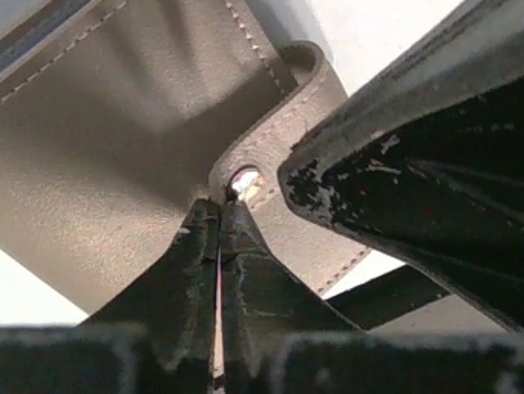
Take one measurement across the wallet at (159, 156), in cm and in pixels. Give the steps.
Real size ~ 7.4 cm
Edge pixels: (43, 278), (270, 42)
Size in pixels = sqrt((270 - 43)**2 + (278 - 42)**2) = 327 px
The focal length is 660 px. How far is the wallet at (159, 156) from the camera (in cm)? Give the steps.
Depth = focal length * real size / size in pixels = 660 * 7.4 / 327 = 14.9 cm
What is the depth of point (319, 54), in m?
0.150
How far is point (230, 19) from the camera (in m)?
0.137
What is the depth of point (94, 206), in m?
0.144
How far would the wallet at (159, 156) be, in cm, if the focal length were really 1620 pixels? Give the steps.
Depth = focal length * real size / size in pixels = 1620 * 7.4 / 327 = 36.7 cm
